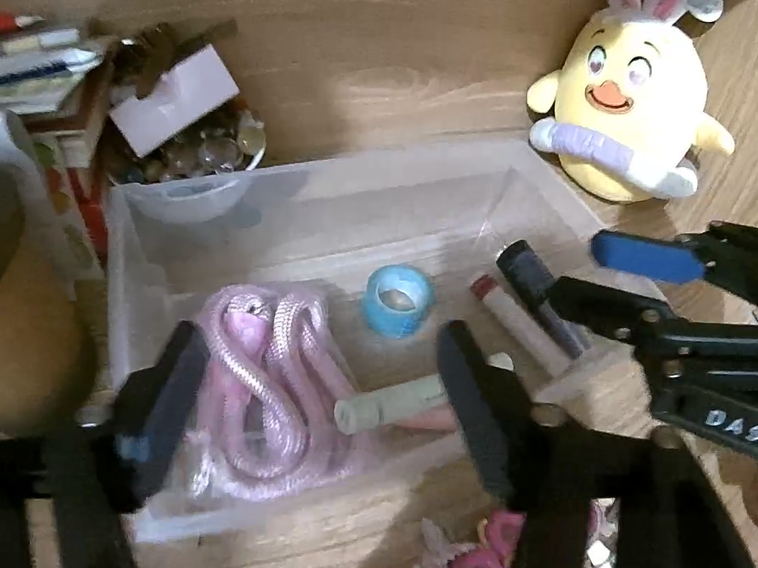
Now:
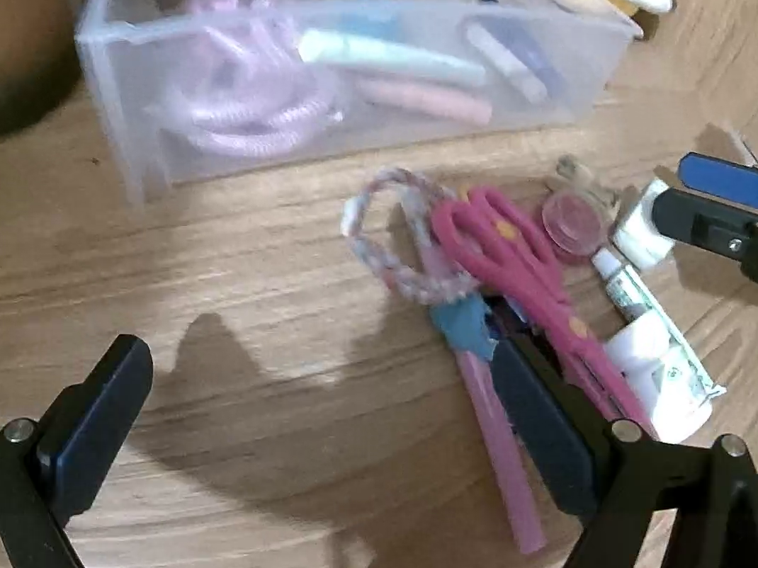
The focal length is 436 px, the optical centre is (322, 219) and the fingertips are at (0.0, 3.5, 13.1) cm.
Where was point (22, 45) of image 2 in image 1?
[37, 385]
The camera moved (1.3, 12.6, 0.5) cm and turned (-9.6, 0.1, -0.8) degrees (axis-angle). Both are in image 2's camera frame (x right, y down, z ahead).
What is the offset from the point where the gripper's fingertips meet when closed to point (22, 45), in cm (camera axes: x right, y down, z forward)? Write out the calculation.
Same point in image 1: (37, 385)
Lens distortion: too large to triangulate
Depth ≈ 15.7 cm
Right of the camera ≈ -14.1 cm
Down from the camera ≈ -8.2 cm
Offset = (right, down, depth) - fingertips = (-14.1, -8.2, 15.7) - (0.0, 3.5, 13.1) = (-14.1, -11.7, 2.6) cm
Between the fingers? no
